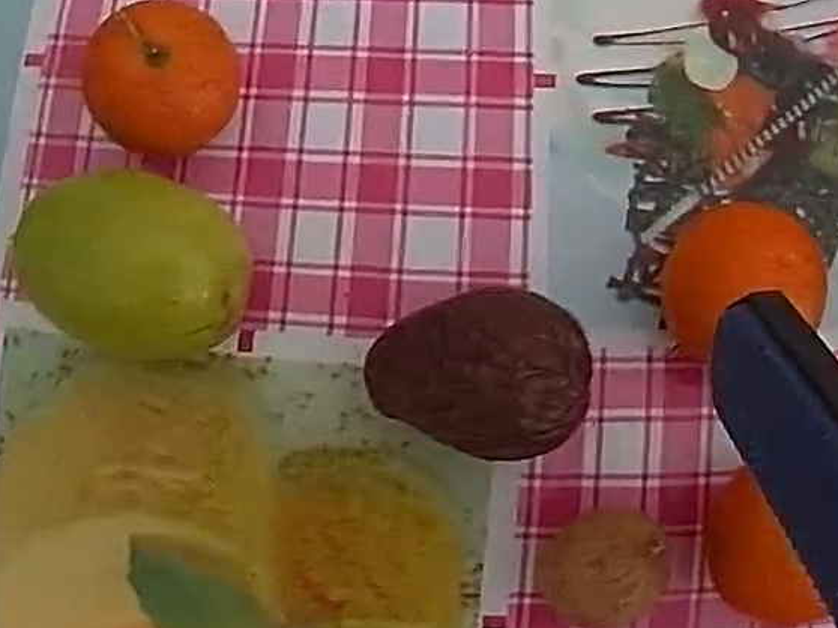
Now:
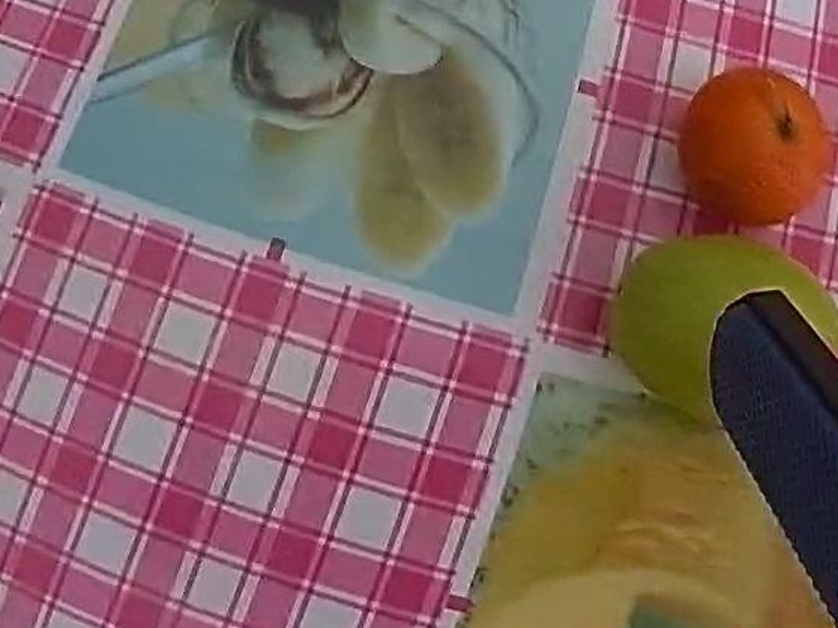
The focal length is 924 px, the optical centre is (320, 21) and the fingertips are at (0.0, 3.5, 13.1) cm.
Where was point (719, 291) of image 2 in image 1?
[73, 230]
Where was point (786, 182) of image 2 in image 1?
[157, 105]
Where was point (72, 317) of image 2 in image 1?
out of view
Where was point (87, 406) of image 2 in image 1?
out of view
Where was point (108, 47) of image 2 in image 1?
out of view
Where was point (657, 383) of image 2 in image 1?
[70, 328]
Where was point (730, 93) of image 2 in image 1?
[104, 33]
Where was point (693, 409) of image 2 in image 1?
[132, 351]
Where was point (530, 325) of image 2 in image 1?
out of view
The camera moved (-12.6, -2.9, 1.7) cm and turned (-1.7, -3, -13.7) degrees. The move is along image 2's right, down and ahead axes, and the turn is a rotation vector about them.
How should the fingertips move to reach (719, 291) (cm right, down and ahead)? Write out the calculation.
Same point in image 1: (73, 230)
Lens distortion: too large to triangulate
Depth ≈ 16.3 cm
Right of the camera ≈ 7.8 cm
Down from the camera ≈ 5.3 cm
From the fingertips = (right, down, depth) - fingertips = (7.8, 5.3, 16.3) - (0.0, 3.5, 13.1) = (7.8, 1.8, 3.2) cm
Between the fingers? no
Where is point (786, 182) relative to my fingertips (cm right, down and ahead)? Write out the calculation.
Same point in image 1: (157, 105)
Lens distortion: too large to triangulate
Depth ≈ 18.0 cm
Right of the camera ≈ 10.1 cm
Down from the camera ≈ 3.5 cm
From the fingertips = (right, down, depth) - fingertips = (10.1, 3.5, 18.0) - (0.0, 3.5, 13.1) = (10.1, 0.0, 4.9) cm
Between the fingers? no
